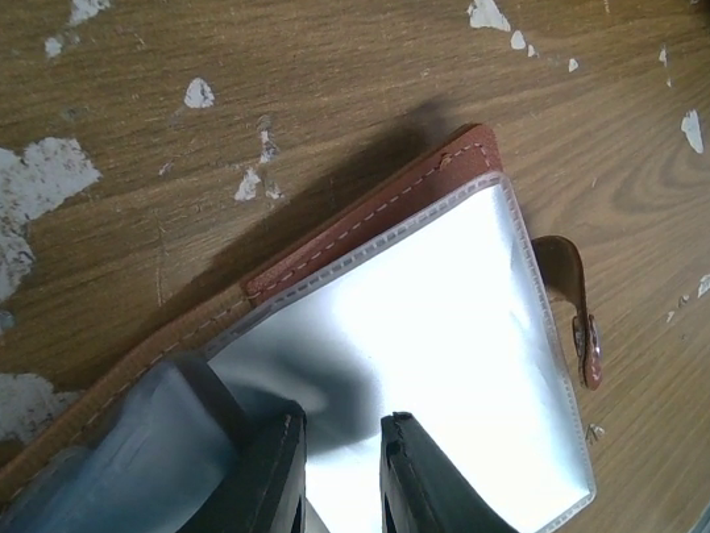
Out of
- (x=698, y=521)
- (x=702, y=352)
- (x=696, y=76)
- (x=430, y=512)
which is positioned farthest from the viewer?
(x=698, y=521)

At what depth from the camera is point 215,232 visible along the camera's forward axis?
8.2 cm

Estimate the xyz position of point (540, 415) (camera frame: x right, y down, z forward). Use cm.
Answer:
(4.3, 3.5, 12.2)

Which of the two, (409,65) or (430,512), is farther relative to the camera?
(409,65)

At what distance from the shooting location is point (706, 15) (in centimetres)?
17.2

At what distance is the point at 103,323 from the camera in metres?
0.07

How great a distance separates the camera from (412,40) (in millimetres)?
99

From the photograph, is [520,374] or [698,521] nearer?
[520,374]

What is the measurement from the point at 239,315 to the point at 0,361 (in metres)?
0.03

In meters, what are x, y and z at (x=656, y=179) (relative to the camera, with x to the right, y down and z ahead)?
(0.100, -0.029, 0.173)

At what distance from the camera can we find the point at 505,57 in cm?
11.6

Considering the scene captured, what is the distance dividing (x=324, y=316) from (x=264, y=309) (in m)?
0.01

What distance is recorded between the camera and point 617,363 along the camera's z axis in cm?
18.1

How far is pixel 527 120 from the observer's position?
12.5cm

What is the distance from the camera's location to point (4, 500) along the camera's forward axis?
0.220 feet

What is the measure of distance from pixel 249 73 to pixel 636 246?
0.15 meters

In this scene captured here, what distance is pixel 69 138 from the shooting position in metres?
0.07

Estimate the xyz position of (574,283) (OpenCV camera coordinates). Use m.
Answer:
(0.056, 0.004, 0.133)

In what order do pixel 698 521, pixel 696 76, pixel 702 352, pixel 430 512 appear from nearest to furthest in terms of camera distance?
pixel 430 512
pixel 696 76
pixel 702 352
pixel 698 521

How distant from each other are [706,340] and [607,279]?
4.14 inches

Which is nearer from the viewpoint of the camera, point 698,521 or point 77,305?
point 77,305

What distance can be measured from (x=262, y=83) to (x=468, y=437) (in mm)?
84
